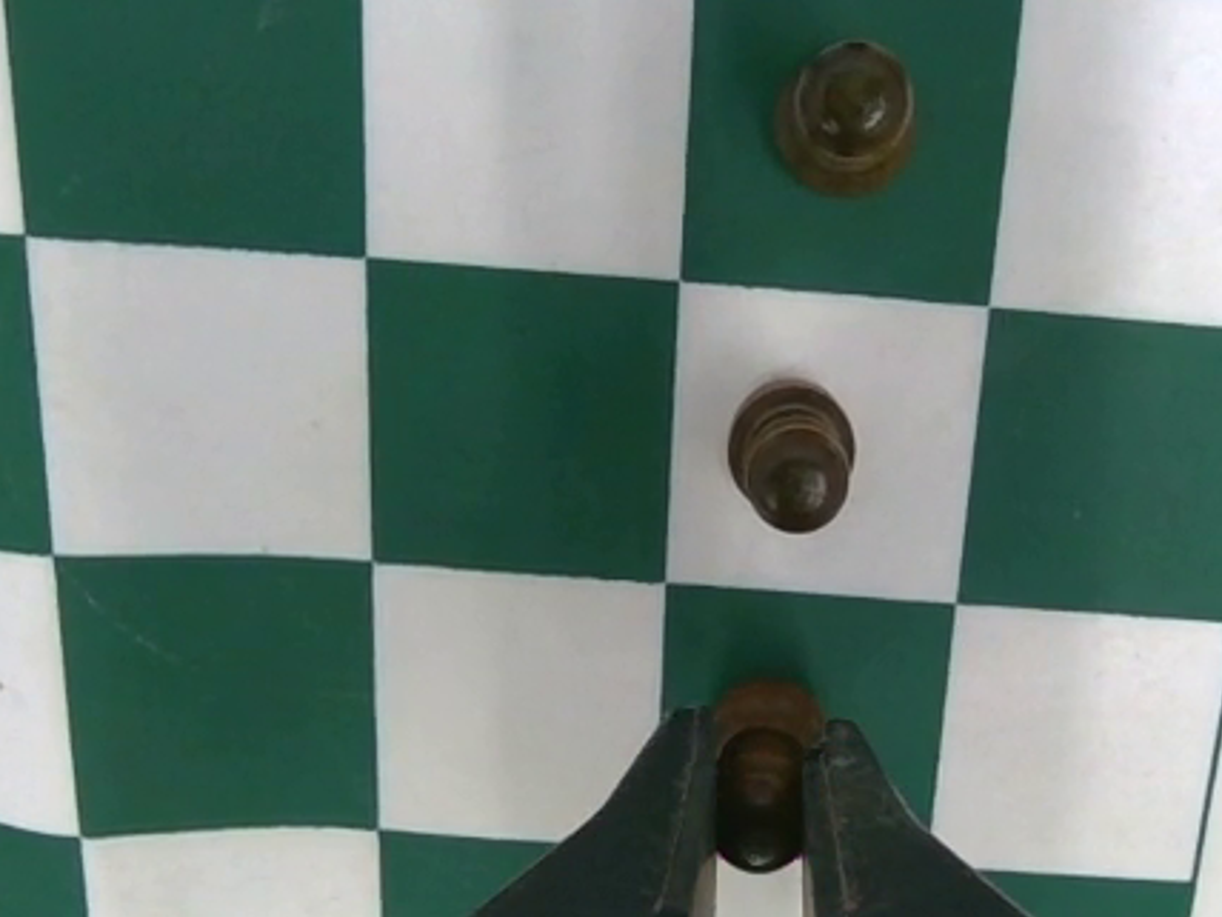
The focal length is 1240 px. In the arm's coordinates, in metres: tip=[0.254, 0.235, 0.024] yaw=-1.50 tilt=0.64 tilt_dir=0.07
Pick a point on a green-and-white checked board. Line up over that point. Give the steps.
Green-and-white checked board: pixel (212, 252)
Where the gripper would land: (758, 711)
Gap right in the picture ≈ -0.063 m
Gap up in the picture ≈ 0.058 m
Picture right, in the arm's axes = (cos(yaw), sin(yaw)) = (cos(-1.50), sin(-1.50)) = (0.071, -0.997)
Picture up, in the arm's axes = (-sin(yaw), cos(yaw)) = (0.997, 0.071)
Move = gap right × picture right + gap up × picture up = -0.063 × (0.071, -0.997) + 0.058 × (0.997, 0.071) = (0.053, 0.067) m
Target = tip + move = (0.254, 0.235) + (0.053, 0.067) = (0.307, 0.302) m
Length of the move = √(0.053² + 0.067²) = 0.085 m
Lined up already (within 0.02 m)? 0.085 ≥ 0.02, so no
